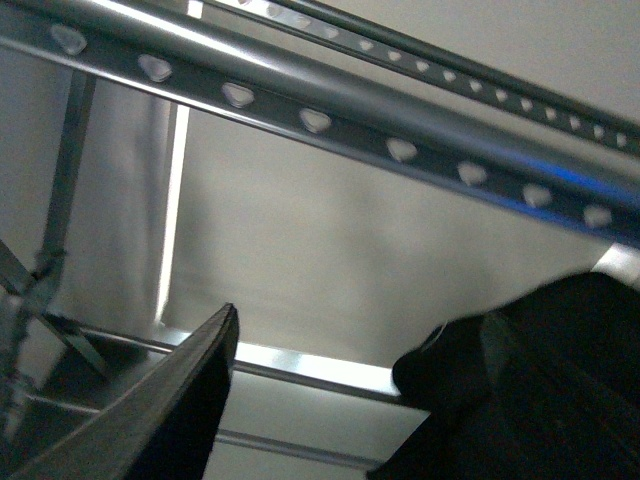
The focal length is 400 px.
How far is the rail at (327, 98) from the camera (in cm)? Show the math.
Real span: about 5.1 cm
Edges: (313, 144), (337, 69)
Span in the image = sqrt((337 - 313)^2 + (144 - 69)^2) = 79 px
Depth = focal length * real span / span in the image = 400 * 5.1 / 79 = 25.8 cm
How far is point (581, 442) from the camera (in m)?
0.068
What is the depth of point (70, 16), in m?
0.237
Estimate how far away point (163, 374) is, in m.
0.072
